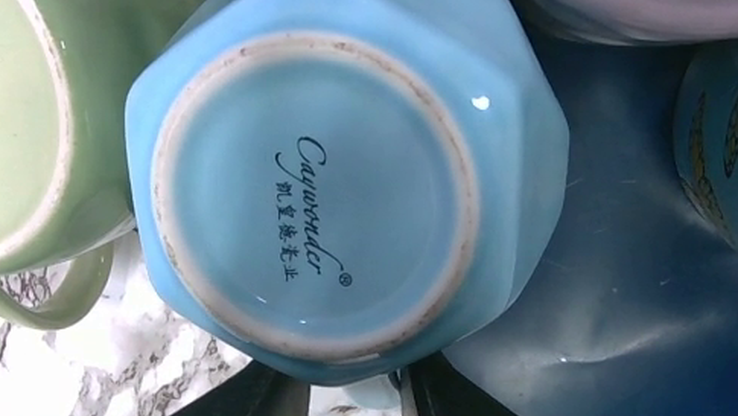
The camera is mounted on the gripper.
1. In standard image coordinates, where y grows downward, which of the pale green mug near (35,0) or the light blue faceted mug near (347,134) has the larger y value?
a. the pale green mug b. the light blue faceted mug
b.
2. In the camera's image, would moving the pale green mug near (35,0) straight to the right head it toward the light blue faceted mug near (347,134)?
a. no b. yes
b.
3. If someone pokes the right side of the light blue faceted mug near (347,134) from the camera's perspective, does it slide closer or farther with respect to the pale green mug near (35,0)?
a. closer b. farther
a.
